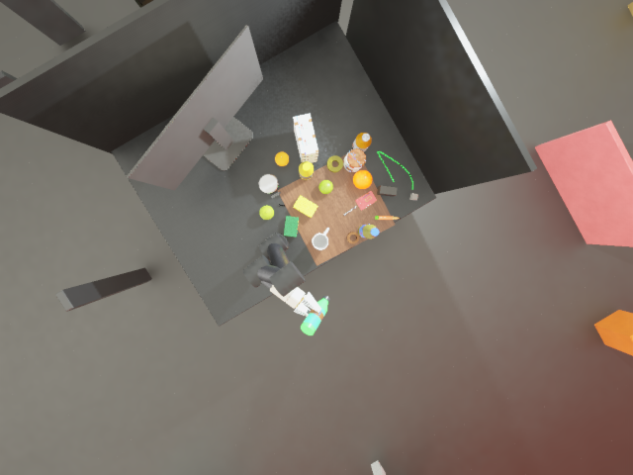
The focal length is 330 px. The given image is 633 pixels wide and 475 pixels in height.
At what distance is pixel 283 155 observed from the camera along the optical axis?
142.8cm

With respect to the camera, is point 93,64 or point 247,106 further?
point 247,106

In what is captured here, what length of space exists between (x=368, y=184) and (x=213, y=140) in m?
0.67

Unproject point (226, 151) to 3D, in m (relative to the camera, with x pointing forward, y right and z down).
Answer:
(1.463, -0.395, -0.378)

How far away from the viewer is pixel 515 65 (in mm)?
2303

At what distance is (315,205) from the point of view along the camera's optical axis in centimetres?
145.8

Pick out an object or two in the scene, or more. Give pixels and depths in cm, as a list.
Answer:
- jar [354,160]: 137.8 cm
- sponge [291,226]: 146.6 cm
- bottle [315,317]: 115.4 cm

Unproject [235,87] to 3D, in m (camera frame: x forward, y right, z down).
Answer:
(1.190, -0.290, -0.539)

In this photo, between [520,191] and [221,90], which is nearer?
[221,90]

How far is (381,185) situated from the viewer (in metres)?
1.44

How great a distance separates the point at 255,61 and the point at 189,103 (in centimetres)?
33.5

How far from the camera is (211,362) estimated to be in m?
2.30

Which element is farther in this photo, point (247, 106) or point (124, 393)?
point (124, 393)

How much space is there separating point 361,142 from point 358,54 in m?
0.63

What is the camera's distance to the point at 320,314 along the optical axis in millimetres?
1171

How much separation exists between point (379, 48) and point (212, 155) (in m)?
0.87

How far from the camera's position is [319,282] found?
2.31 m

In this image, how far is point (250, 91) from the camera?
1.32 meters
